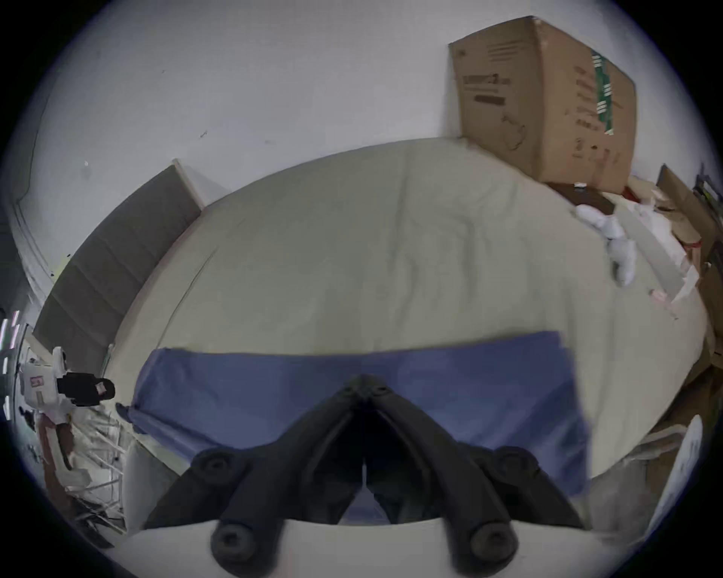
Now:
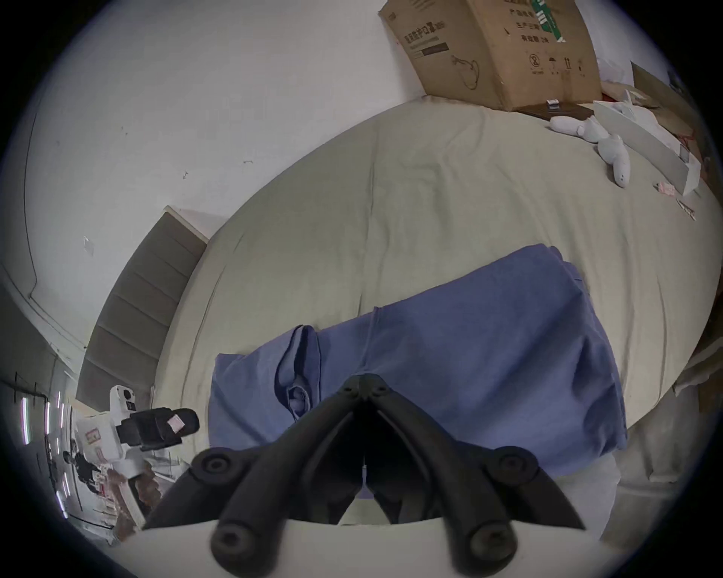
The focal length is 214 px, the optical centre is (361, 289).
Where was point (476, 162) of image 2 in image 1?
[504, 229]
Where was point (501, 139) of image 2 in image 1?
[529, 211]
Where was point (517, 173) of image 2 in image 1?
[538, 253]
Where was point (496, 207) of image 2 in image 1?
[515, 281]
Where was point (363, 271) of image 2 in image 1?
[384, 306]
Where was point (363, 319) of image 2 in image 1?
[384, 357]
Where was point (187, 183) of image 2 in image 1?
[203, 143]
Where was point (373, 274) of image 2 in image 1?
[395, 312]
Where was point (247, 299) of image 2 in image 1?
[242, 291]
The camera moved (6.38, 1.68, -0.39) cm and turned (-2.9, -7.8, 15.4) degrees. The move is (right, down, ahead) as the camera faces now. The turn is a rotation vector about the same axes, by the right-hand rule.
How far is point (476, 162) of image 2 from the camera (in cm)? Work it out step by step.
Same point in image 1: (504, 229)
Lens distortion: too large to triangulate
Depth ≈ 26.7 cm
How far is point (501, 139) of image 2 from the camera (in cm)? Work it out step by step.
Same point in image 1: (529, 211)
Lens distortion: too large to triangulate
Depth ≈ 27.2 cm
